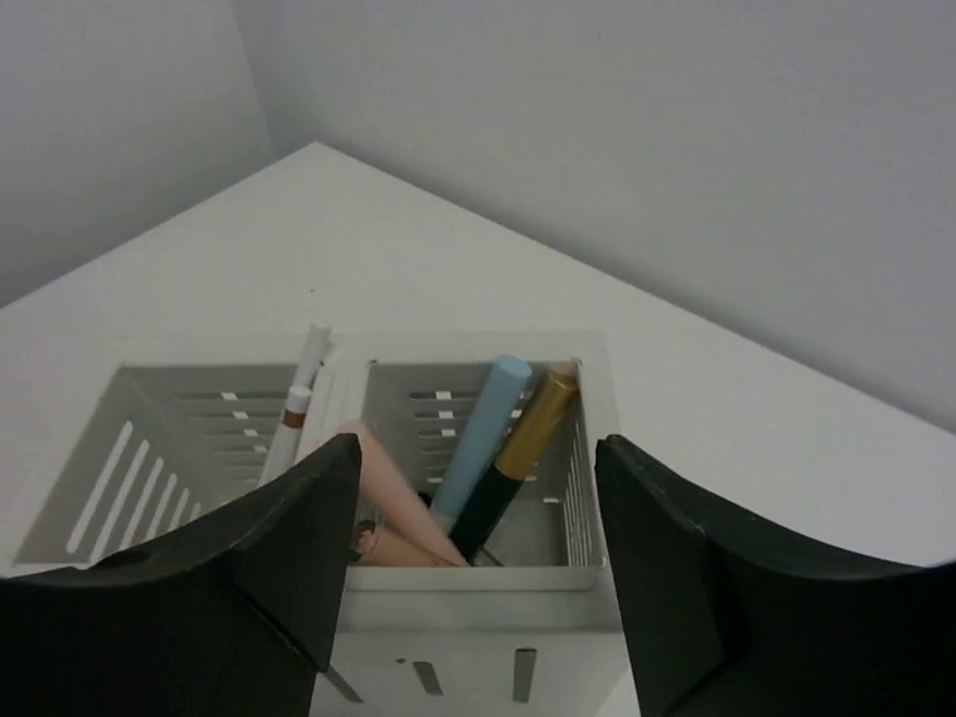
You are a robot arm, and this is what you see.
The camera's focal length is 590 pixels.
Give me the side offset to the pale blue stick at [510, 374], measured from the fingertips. right by 11 mm
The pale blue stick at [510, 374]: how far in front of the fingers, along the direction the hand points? 51 mm
